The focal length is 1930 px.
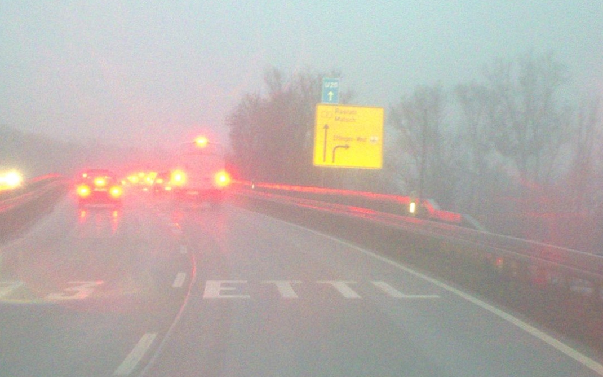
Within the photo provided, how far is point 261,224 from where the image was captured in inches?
2735

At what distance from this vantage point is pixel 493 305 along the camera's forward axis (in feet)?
226

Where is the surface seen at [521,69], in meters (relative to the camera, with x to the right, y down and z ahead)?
(7.86, -4.22, 68.90)

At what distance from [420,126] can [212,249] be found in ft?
28.5

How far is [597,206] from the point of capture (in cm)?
7528

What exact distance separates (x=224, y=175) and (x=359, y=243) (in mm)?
5410

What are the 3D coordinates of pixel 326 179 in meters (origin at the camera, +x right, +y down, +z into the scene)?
(0.89, -0.33, 69.46)

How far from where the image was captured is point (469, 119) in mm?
69088

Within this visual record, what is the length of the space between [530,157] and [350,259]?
24.2 ft

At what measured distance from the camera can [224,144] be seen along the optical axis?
228 feet

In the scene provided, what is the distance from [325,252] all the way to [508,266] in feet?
21.5

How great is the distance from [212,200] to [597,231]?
1592 cm

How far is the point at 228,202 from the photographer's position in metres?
69.4

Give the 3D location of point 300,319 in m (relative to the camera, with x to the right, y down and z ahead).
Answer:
(-0.04, 4.68, 69.42)

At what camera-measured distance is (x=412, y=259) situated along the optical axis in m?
69.4

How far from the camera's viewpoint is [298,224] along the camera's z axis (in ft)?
228

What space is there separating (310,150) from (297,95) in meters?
2.02

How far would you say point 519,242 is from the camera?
227 feet
